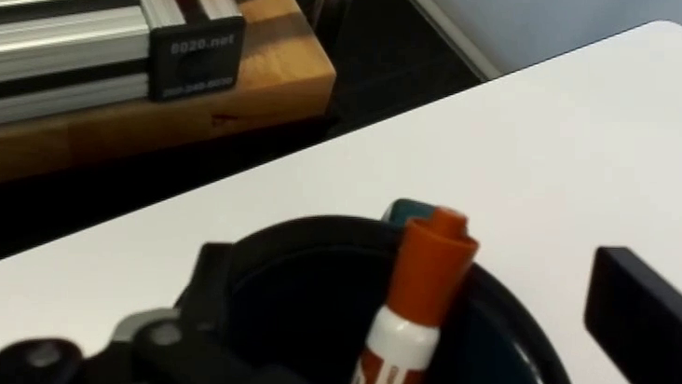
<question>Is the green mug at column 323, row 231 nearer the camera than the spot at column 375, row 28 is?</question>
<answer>yes</answer>
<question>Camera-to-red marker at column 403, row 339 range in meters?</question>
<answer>Roughly 0.172m from the viewpoint.</answer>
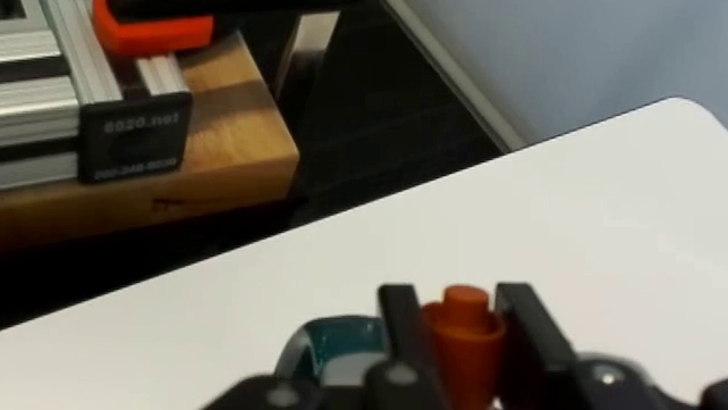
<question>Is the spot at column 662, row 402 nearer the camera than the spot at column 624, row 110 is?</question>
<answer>yes</answer>
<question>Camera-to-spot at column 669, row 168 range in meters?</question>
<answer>Roughly 0.426m from the viewpoint.</answer>
